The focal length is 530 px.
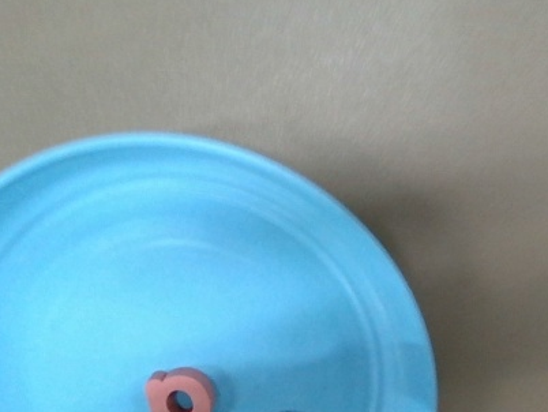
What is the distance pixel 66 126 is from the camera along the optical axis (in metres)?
0.209

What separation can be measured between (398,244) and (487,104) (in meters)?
0.061

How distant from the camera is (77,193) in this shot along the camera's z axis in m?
0.196

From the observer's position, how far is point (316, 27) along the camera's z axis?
7.74 inches

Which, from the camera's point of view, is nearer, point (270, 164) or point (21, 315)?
point (270, 164)

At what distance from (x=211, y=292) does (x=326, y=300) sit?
0.145ft

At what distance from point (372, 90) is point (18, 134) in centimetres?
13.4

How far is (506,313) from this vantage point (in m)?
0.201

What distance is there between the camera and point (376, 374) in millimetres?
194

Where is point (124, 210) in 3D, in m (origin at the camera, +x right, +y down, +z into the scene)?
(-0.054, 0.002, 0.200)

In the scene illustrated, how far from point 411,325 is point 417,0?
11.6 cm

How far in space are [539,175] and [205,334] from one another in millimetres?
142

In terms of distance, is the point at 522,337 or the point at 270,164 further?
the point at 522,337

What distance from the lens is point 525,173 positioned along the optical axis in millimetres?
195

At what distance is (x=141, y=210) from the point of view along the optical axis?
0.200 m

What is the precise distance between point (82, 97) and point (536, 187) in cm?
17.4

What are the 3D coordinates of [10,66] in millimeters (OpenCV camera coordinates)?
(-96, -50, 208)

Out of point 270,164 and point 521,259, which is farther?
point 521,259

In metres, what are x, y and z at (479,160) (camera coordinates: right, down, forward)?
(0.077, -0.017, 0.196)

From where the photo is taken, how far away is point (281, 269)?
0.653ft

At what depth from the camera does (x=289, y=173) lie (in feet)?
0.580
